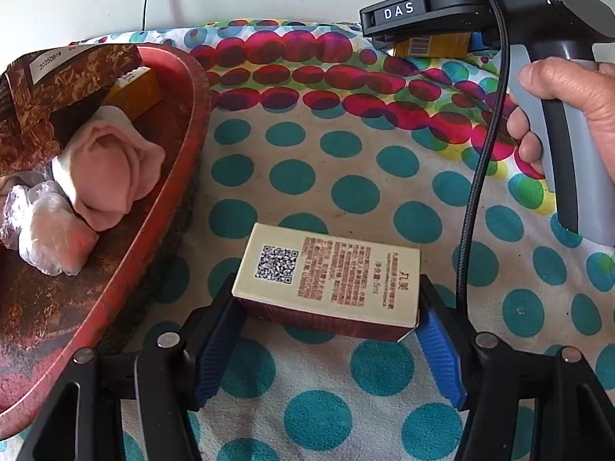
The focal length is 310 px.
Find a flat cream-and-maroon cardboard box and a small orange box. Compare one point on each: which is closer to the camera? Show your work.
Flat cream-and-maroon cardboard box: at (329, 280), depth ≈ 9.8 cm
Small orange box: at (138, 92), depth ≈ 19.1 cm
Depths: 9.8 < 19.1
Answer: flat cream-and-maroon cardboard box
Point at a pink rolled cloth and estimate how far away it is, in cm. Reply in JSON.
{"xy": [108, 170], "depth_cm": 12.3}
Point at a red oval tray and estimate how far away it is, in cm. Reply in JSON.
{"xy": [141, 250], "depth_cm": 9.2}
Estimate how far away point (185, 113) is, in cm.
19.8
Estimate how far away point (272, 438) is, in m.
0.087
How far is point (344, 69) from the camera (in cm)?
23.3
